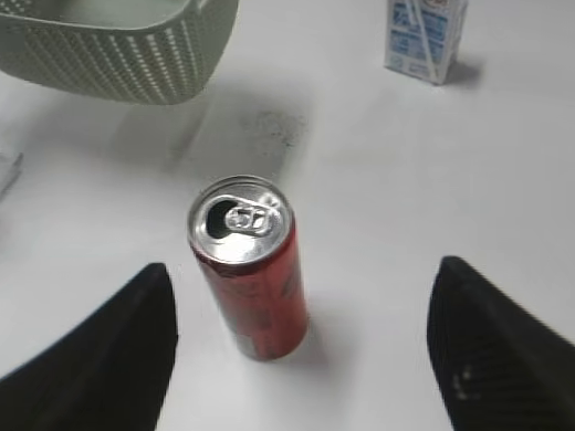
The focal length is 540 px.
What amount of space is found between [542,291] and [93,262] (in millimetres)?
331

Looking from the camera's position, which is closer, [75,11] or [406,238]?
[406,238]

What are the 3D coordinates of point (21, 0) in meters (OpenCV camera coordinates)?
(-0.222, -0.180, 0.460)

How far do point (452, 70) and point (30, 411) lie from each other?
19.46 inches

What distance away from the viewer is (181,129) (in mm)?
494

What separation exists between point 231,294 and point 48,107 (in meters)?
0.347

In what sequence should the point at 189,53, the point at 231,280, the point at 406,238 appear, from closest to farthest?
the point at 231,280, the point at 189,53, the point at 406,238

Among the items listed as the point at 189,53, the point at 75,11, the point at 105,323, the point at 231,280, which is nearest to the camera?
the point at 105,323

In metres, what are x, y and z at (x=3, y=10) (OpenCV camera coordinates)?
(-0.230, -0.167, 0.446)

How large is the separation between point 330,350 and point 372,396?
0.130 feet

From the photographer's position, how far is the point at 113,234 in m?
0.441

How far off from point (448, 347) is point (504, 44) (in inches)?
18.88

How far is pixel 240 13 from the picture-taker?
0.577m

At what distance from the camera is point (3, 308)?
41.8 cm

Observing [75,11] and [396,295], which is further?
[75,11]

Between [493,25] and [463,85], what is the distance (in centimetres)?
9.1

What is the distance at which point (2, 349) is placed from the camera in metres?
0.400

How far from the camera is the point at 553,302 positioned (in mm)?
370

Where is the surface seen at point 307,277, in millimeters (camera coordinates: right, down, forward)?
(15, 46, 401)

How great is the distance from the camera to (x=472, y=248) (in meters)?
0.398

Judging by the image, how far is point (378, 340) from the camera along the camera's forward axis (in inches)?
14.57

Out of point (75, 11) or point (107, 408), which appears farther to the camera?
point (75, 11)

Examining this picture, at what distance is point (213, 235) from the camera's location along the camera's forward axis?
0.877 feet
